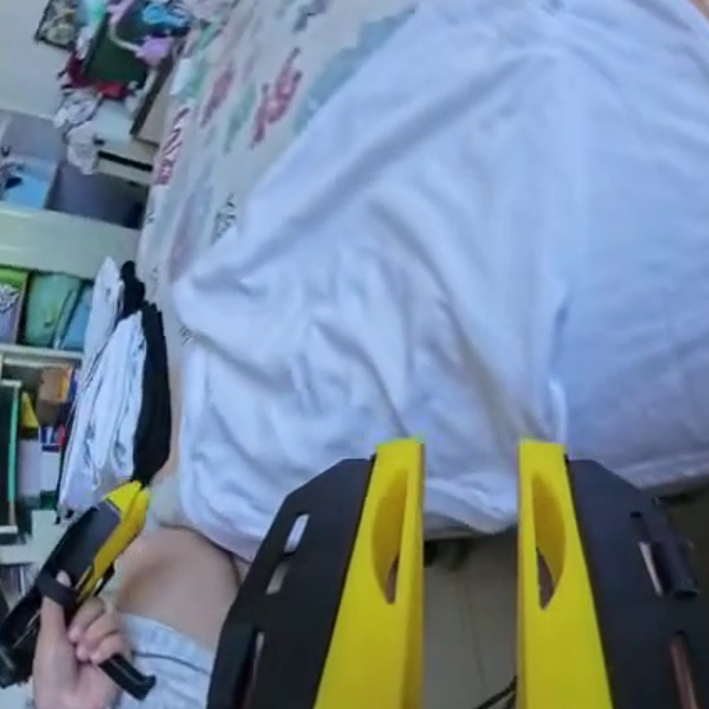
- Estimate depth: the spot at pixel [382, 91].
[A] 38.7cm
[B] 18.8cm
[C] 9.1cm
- A
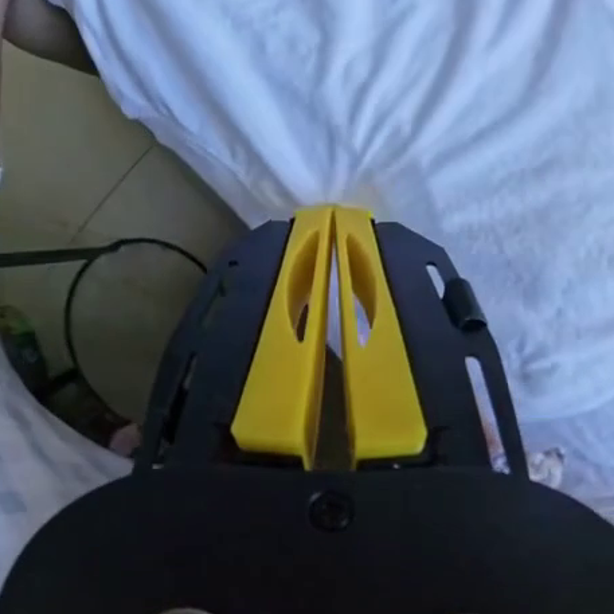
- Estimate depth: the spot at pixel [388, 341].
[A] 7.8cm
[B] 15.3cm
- A
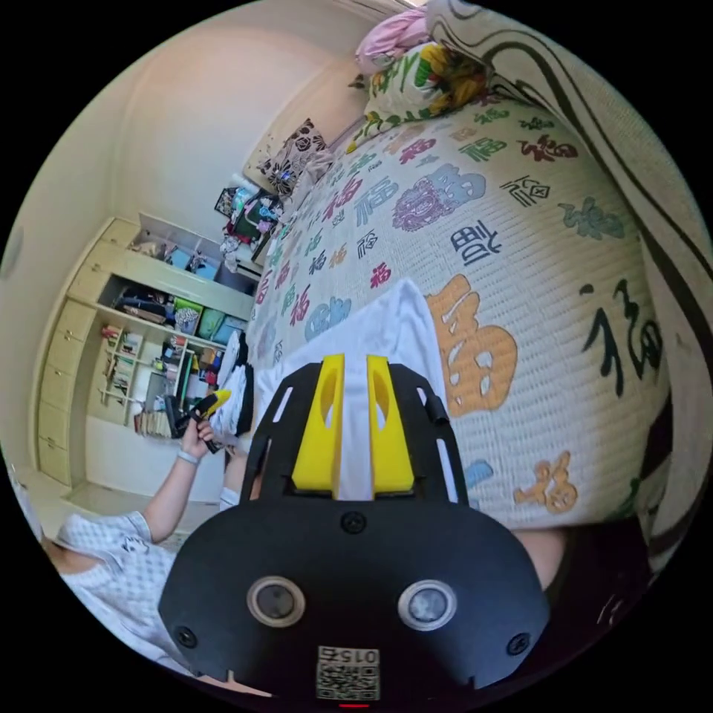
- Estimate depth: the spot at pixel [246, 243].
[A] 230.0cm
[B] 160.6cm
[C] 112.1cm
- A
